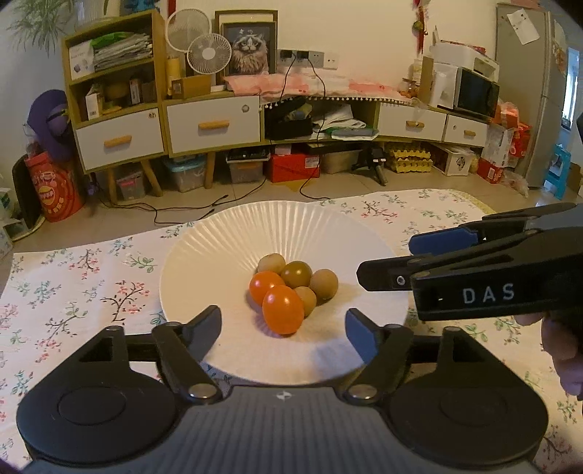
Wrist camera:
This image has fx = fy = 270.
The camera sees the point at column 460, row 275 at a depth of 8.4 cm.
The Euclidean distance from the point at column 202, row 295 to the point at column 80, row 146 measures 104.6 cm.
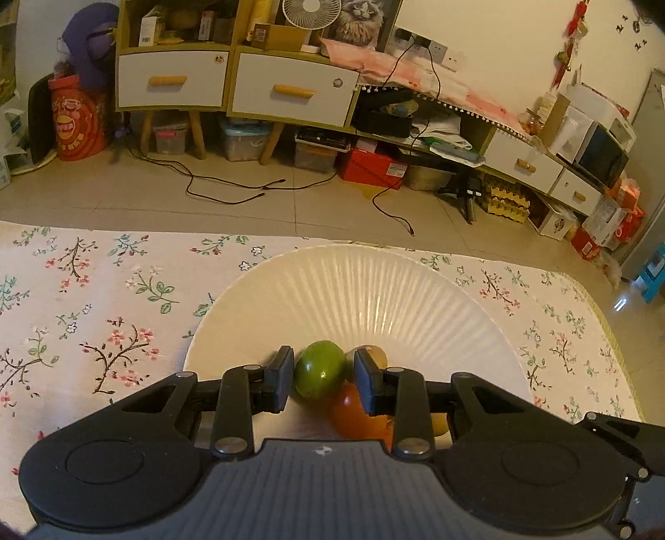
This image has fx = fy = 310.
The camera sees the point at column 313, row 20 at a depth of 71.9 cm.
The Euclidean distance from the point at column 412, row 67 to the point at column 154, row 512 measures 114.4 cm.
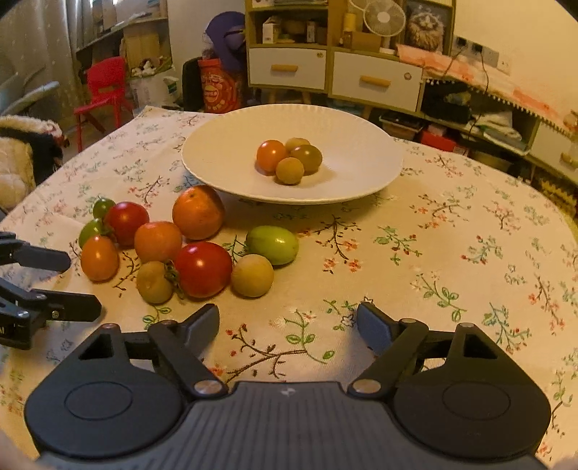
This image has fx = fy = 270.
The camera sees the point at column 386, row 340 at a depth of 9.9 cm.
The Euclidean distance from the point at column 386, row 340 to the point at column 489, row 253 measures 16.4 cm.
